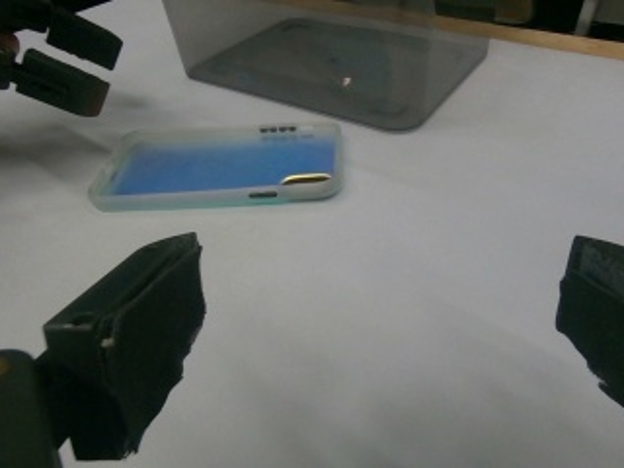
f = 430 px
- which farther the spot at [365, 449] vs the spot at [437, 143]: the spot at [437, 143]
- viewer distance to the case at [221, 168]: 268 mm
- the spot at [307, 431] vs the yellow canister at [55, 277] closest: not visible
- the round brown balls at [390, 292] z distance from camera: not found
